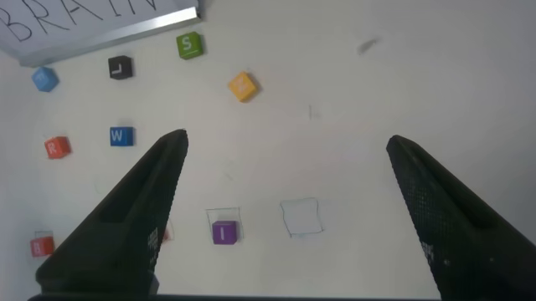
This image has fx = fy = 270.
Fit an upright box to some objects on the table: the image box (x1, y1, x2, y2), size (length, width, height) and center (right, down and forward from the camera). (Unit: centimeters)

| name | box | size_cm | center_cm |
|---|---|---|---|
| purple letter cube | [212, 221, 237, 245] | [3.1, 2.9, 1.7] | [-5.9, 11.3, 37.9] |
| black letter cube | [108, 55, 133, 79] | [3.3, 2.9, 1.7] | [-22.0, -12.4, 40.9] |
| blue letter cube | [110, 127, 134, 146] | [3.3, 2.6, 1.7] | [-22.2, -2.1, 41.3] |

